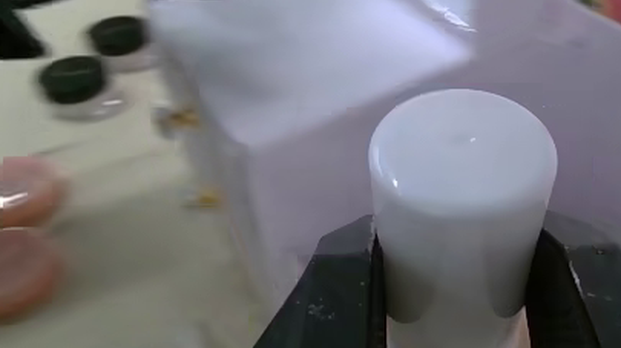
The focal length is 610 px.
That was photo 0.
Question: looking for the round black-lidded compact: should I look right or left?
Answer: left

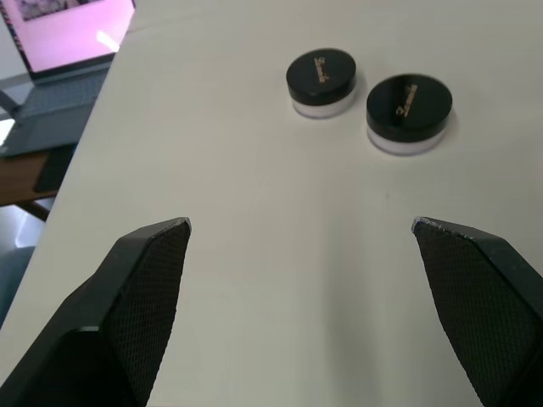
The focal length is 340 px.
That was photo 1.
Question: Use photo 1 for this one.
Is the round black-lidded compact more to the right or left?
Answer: right

